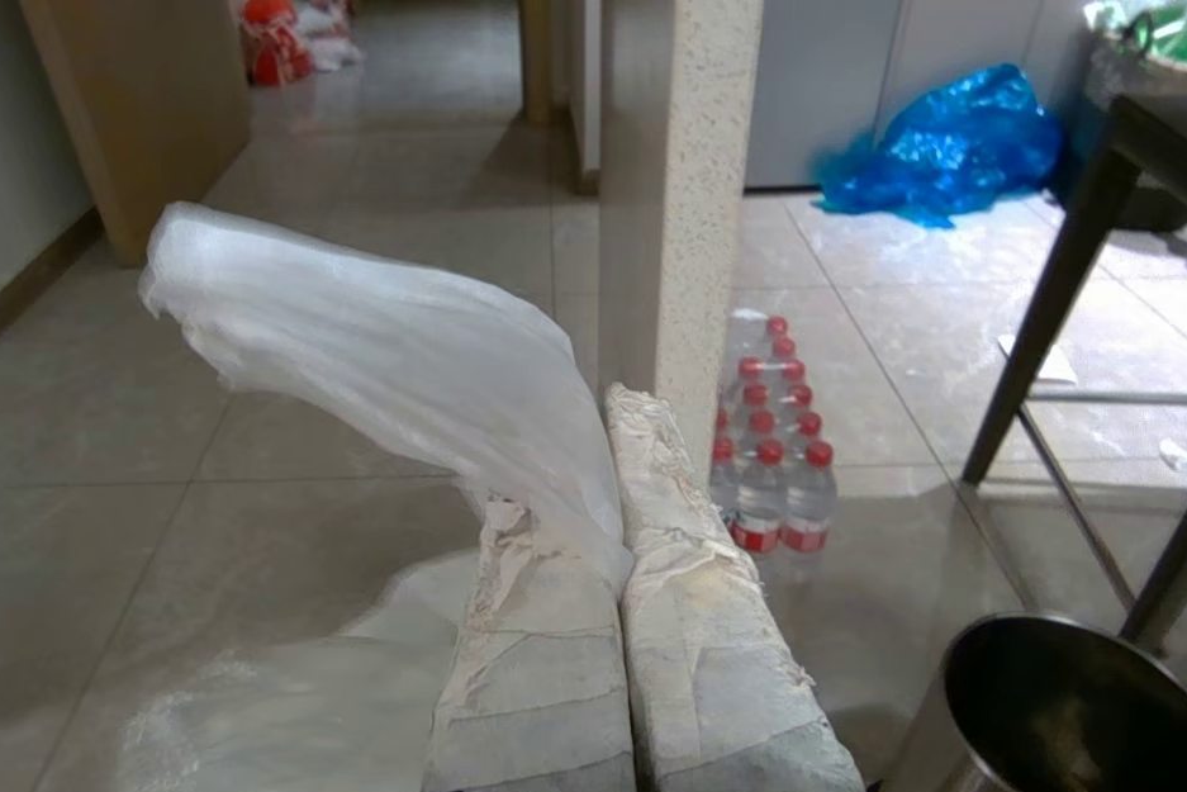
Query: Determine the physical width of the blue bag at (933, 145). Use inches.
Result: 12.5 inches.
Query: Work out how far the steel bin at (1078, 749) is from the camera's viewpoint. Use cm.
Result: 71.5 centimetres.
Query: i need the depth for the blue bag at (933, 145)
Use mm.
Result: 2046 millimetres.
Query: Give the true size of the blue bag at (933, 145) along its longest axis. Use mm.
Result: 631 millimetres.
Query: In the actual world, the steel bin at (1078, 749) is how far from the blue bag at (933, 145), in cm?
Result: 178.7 centimetres.
